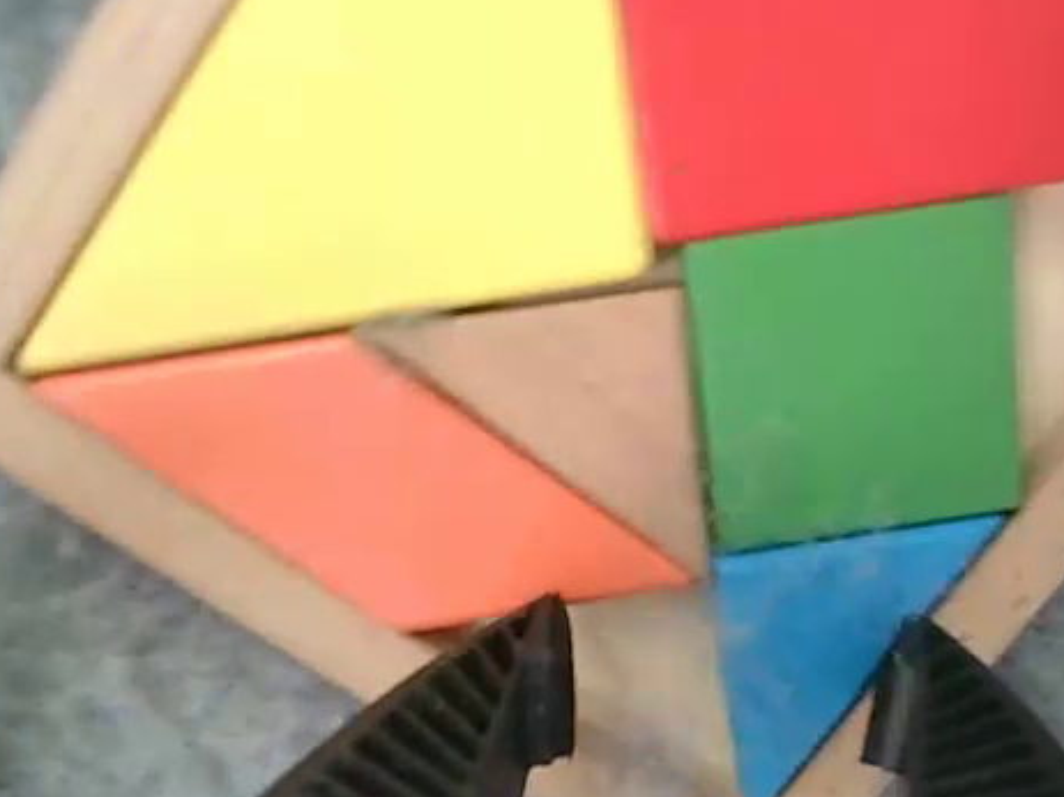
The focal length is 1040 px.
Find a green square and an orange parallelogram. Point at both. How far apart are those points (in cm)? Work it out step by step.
Green square: pixel (855, 367), depth ≈ 12.5 cm
Orange parallelogram: pixel (358, 480), depth ≈ 13.1 cm
Offset across the image ≈ 6.2 cm
Depth offset = 13.1 − 12.5 = 0.6 cm
Distance = √(offset across the image² + depth offset²) = √(6.2² + 0.6²) = 6.2 cm
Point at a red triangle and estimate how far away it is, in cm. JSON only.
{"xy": [910, 54], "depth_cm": 11.7}
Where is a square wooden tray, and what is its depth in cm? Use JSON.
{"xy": [35, 238], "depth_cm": 12.4}
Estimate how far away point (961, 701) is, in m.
0.11
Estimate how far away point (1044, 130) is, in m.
0.12
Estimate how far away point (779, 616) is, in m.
0.13
